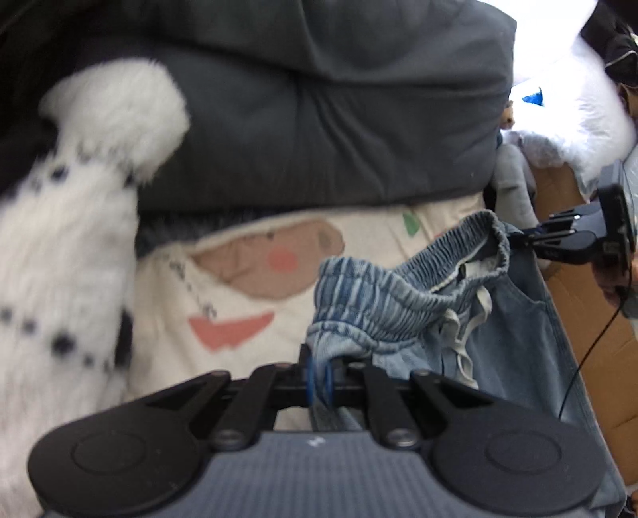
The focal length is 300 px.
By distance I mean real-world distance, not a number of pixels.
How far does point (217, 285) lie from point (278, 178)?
5.96 inches

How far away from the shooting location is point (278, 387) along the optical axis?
10.2 cm

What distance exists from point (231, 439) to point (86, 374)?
93mm

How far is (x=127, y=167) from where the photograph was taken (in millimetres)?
143

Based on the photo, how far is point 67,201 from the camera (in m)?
0.10

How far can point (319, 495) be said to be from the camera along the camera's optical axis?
47 millimetres

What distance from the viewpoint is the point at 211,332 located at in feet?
0.87

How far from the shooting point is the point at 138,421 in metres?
0.06

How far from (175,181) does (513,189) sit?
60.8cm

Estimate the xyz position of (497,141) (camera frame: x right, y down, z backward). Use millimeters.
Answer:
(410, -328, -529)

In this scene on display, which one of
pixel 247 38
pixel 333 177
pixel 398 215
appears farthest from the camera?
pixel 398 215

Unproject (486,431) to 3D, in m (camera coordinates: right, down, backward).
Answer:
(0.043, 0.037, -0.061)

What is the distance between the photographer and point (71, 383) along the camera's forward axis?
0.09 metres

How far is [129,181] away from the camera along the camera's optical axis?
0.15 metres

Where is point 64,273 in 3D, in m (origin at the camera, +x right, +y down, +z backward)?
(-0.112, -0.006, -0.099)

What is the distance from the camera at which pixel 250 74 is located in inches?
9.74

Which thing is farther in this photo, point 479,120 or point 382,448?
point 479,120

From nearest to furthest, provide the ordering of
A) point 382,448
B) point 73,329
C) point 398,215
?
1. point 382,448
2. point 73,329
3. point 398,215

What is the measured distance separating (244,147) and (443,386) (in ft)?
0.97

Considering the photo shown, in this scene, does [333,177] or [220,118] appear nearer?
[220,118]

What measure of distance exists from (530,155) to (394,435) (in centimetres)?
82.8

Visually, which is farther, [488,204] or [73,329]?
[488,204]
